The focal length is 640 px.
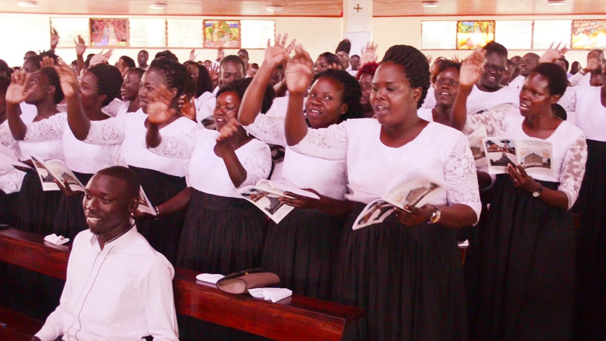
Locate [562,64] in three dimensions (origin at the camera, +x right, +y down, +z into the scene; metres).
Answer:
(2.84, -1.16, 6.96)

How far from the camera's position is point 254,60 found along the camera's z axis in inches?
691

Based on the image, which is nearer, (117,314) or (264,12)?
(117,314)

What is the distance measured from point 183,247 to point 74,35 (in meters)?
14.9

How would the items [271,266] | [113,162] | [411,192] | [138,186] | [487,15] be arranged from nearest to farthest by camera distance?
[411,192] → [138,186] → [271,266] → [113,162] → [487,15]

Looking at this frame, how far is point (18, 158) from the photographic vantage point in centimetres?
457

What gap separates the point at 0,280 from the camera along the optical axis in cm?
478

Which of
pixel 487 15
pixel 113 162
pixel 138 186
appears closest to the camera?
pixel 138 186

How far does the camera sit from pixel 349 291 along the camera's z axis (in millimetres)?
2730

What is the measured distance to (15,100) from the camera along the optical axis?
14.0 ft

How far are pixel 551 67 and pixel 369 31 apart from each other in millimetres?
8674

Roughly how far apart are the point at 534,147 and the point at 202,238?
188cm

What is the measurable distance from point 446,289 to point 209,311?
1031 mm

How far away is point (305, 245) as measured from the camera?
3.33m

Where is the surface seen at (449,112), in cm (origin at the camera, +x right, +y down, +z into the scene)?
(98, -39, 427)

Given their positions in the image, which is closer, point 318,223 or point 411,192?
point 411,192

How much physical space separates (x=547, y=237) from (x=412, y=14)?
14.0 meters

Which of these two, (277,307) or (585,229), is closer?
(277,307)

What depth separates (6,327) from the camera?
366 centimetres

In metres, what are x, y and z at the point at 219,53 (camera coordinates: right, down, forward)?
(-1.24, -1.74, 9.46)

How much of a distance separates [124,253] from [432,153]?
1.34 meters

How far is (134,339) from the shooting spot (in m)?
2.65

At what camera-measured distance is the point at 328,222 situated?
3344 mm
